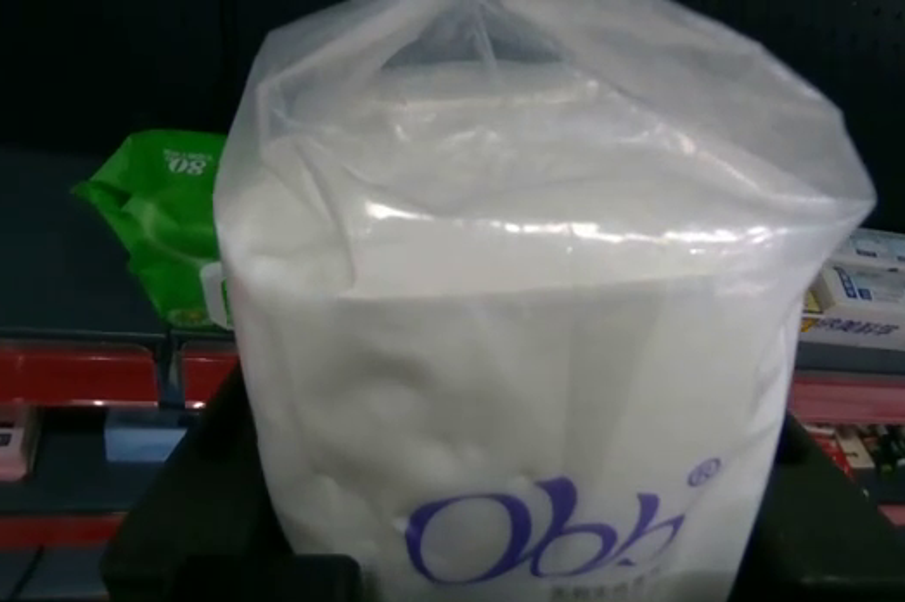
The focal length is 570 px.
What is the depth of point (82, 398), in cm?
33.7
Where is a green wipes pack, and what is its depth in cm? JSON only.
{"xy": [147, 189], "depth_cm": 25.5}
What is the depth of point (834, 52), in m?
0.533
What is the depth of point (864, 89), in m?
0.565
